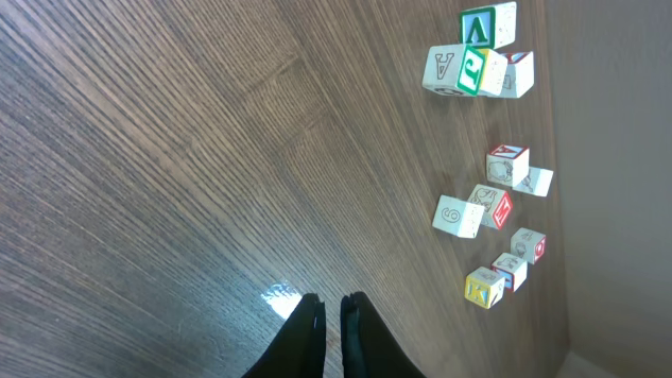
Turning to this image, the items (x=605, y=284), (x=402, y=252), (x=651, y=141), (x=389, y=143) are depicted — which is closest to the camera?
(x=389, y=143)

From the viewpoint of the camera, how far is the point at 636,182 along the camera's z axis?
0.417m

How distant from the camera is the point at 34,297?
0.141 meters

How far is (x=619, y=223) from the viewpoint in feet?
1.560

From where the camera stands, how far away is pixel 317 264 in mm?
235

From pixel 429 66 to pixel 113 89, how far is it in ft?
0.665

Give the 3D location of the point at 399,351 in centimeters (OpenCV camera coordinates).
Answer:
(1.2, 3.0, 6.3)

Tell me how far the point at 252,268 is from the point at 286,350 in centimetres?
14.7

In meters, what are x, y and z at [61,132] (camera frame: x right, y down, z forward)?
(-0.108, -0.022, 0.134)

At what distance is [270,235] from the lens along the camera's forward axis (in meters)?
0.206

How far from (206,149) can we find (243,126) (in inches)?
0.88

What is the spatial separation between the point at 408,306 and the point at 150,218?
0.785 ft

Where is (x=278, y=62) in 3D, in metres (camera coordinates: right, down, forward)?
(-0.031, -0.068, 0.184)

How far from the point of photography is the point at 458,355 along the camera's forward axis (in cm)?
41.7

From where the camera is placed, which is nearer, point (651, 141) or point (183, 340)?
point (183, 340)

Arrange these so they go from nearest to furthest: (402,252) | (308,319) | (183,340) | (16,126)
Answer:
(308,319), (16,126), (183,340), (402,252)

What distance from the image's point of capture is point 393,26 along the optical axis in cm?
22.8

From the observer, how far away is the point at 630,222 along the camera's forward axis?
464 mm

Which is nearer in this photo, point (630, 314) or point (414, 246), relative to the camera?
point (414, 246)

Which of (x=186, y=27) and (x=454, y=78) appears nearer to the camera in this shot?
(x=186, y=27)

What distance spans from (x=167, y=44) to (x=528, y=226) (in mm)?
468

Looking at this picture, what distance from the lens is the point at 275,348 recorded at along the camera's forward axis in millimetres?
64

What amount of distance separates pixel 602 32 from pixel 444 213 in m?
0.243
